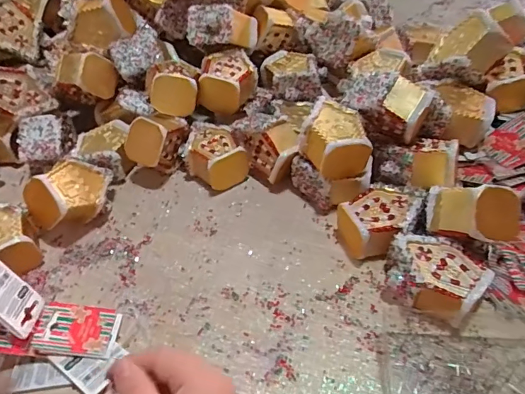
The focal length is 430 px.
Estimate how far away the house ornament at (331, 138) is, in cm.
44.4
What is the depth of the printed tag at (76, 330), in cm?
37.2
